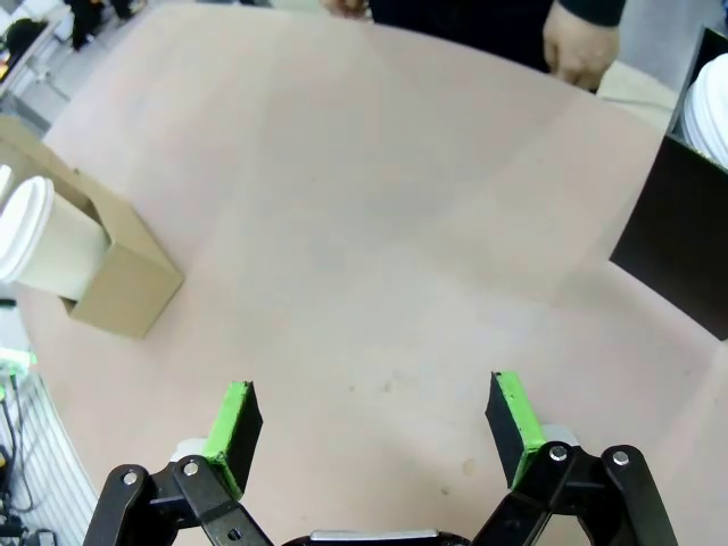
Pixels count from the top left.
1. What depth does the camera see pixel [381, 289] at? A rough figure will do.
12in
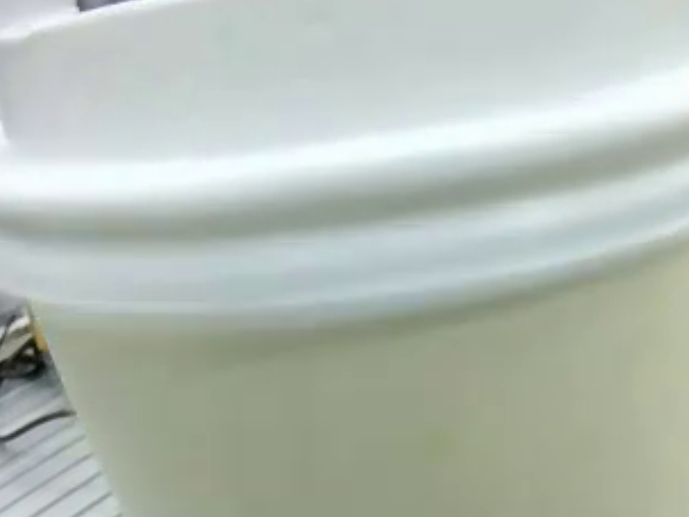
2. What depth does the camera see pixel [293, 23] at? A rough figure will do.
2in
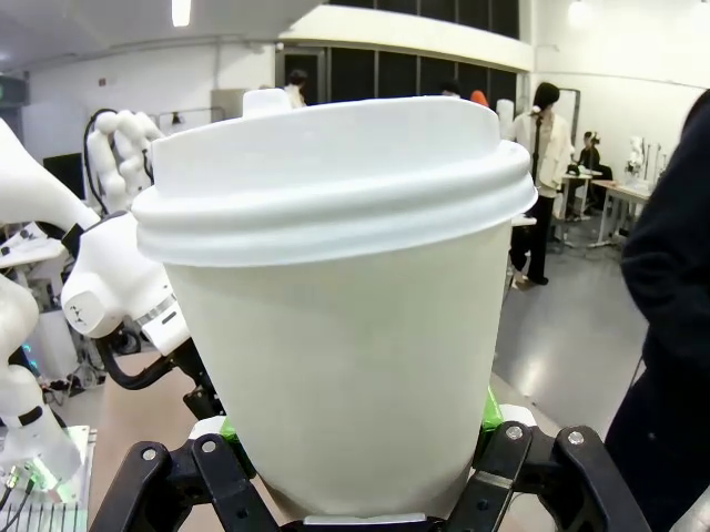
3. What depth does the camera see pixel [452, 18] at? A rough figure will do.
233in
